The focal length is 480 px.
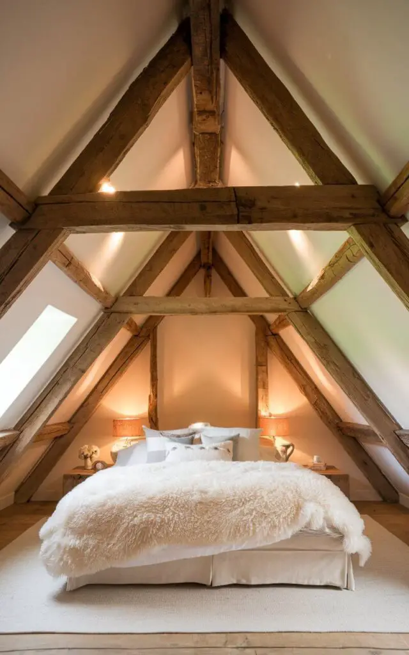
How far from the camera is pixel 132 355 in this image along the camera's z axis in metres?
5.62

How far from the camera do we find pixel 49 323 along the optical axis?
12.1 ft

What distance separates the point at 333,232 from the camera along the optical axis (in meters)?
3.06

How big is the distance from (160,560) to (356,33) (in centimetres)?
292

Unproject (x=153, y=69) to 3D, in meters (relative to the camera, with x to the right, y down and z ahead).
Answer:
(-0.29, -1.48, 2.72)

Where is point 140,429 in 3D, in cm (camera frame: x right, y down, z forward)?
(-71, 113, 525)

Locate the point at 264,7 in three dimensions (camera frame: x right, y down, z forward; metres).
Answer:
(0.30, -1.62, 2.42)

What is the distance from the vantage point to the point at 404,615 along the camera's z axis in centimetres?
258

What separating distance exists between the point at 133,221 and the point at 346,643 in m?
2.33

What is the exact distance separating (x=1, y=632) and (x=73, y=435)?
301cm

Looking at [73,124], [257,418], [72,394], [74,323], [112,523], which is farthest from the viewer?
[257,418]

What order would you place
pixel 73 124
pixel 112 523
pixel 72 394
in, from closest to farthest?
pixel 73 124
pixel 112 523
pixel 72 394

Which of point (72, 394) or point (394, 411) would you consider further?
point (72, 394)

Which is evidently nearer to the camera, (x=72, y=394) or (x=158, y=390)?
(x=72, y=394)

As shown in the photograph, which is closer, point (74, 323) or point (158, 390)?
point (74, 323)

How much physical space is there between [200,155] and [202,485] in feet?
7.76

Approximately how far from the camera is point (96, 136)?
262cm

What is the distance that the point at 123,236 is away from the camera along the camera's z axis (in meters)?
3.63

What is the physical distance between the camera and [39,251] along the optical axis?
2424mm

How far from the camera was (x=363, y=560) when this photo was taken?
2.98 m

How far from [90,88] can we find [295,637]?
9.56 feet

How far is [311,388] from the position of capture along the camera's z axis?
5340mm

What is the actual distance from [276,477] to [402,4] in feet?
9.09
